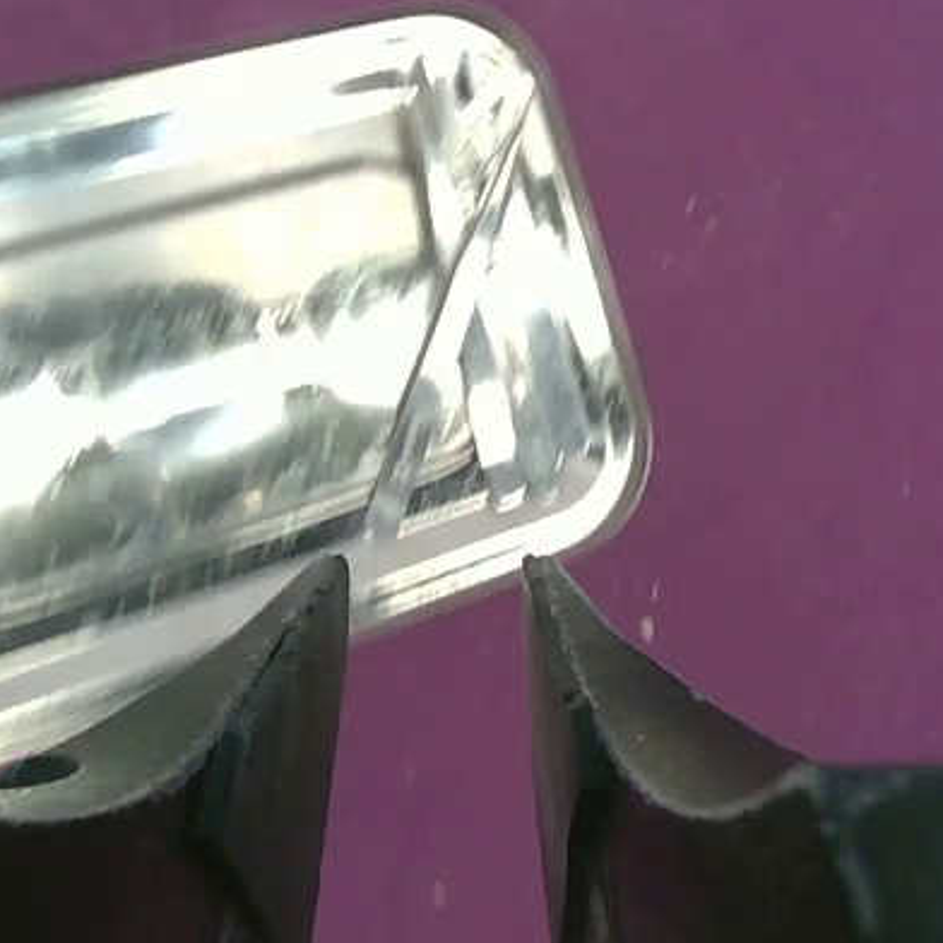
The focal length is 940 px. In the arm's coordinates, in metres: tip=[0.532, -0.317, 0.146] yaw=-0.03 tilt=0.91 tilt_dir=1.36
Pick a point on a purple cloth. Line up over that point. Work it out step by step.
Purple cloth: pixel (888, 549)
Spot straight below the gripper: (353, 515)
Error right in the image ≈ 0.179 m
Error up in the image ≈ -0.014 m
Image right, in the arm's axes = (cos(yaw), sin(yaw)) = (cos(-0.03), sin(-0.03)) = (1.000, -0.030)
Image up, in the arm's axes = (-sin(yaw), cos(yaw)) = (0.030, 1.000)
Move = error right × image right + error up × image up = 0.179 × (1.000, -0.030) + (-0.014) × (0.030, 1.000) = (0.179, -0.019) m
Target = tip + move = (0.532, -0.317) + (0.179, -0.019) = (0.711, -0.336) m
Length of the move = √(0.179² + (-0.019)²) = 0.180 m
Lined up already (within 0.02 m)? 0.180 ≥ 0.02, so no
